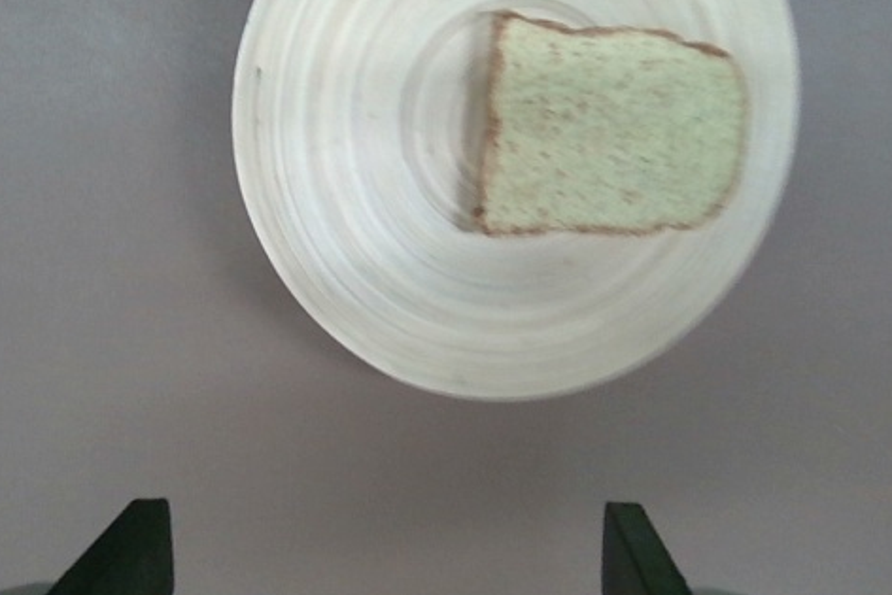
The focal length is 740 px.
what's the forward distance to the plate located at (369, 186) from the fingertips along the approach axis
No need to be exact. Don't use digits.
two hundred thirty-eight millimetres
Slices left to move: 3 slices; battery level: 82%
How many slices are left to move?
There are 3 slices left to move.
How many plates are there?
There is one plate.
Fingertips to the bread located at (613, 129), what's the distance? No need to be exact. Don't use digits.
two hundred eighty-nine millimetres
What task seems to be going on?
Handling a slice of bread on a plate
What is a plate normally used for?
Holding or serving food
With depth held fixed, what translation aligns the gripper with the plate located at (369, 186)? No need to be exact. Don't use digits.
left: twenty-four millimetres, up: eighty-six millimetres
